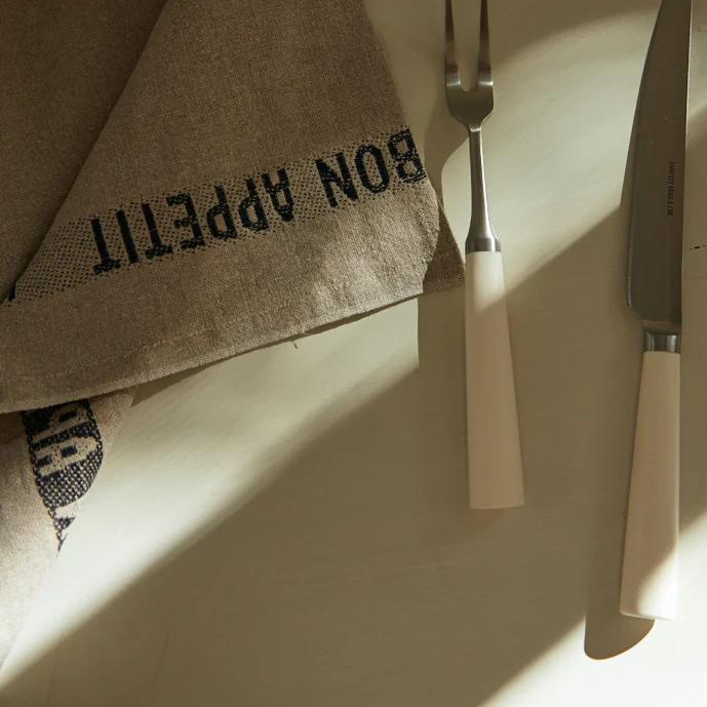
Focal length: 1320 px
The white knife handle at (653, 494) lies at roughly 0.592 meters from the camera.
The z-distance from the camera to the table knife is 0.622 meters.
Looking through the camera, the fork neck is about 0.627 meters away.
